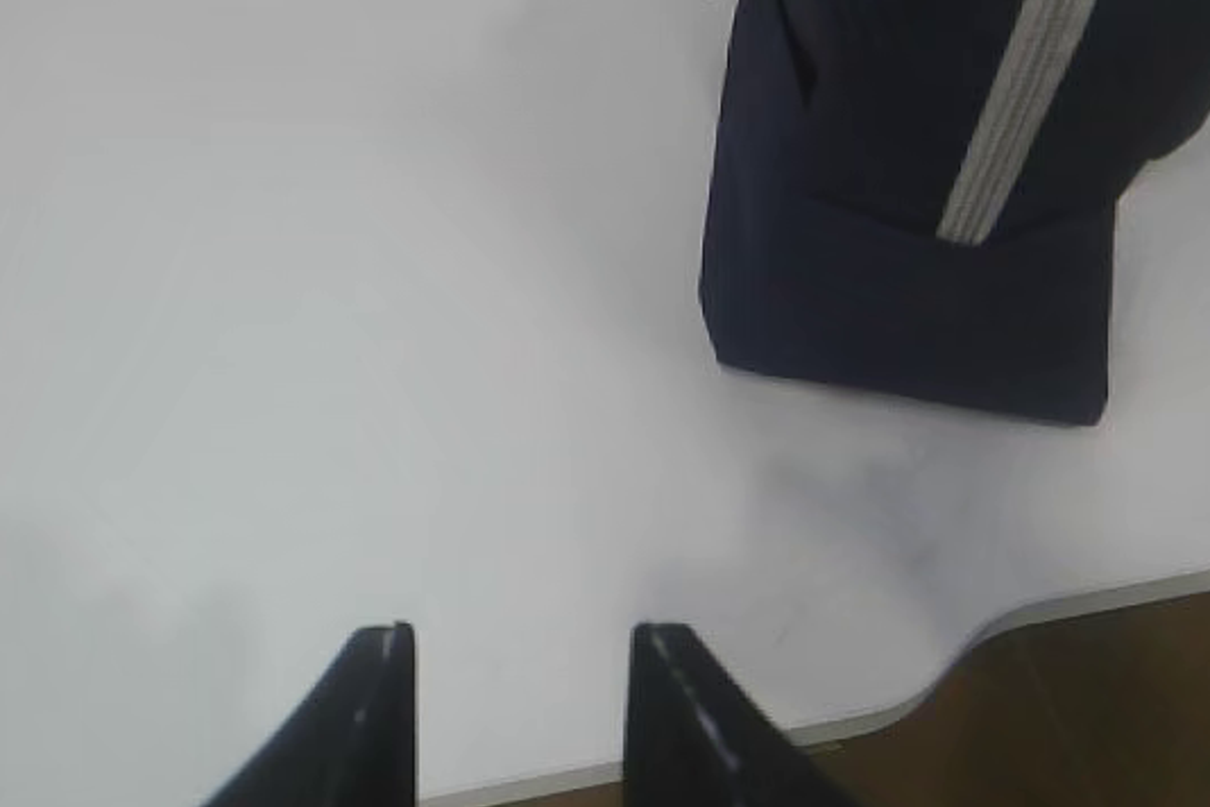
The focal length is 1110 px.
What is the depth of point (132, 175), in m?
0.522
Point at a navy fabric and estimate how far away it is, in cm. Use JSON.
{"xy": [875, 12], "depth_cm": 29.2}
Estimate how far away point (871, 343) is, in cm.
38.3
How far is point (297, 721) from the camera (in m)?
0.094
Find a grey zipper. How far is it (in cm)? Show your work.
Location: (1057, 12)
Opposite edges: (1002, 60), (1059, 81)
Span in pixels = √((1059 − 1002)² + (81 − 60)²) = 61 px
Actual span ≈ 1.6 cm
Depth = focal length × actual span / span in pixels = 1110 × 1.6 / 61 = 29.1 cm
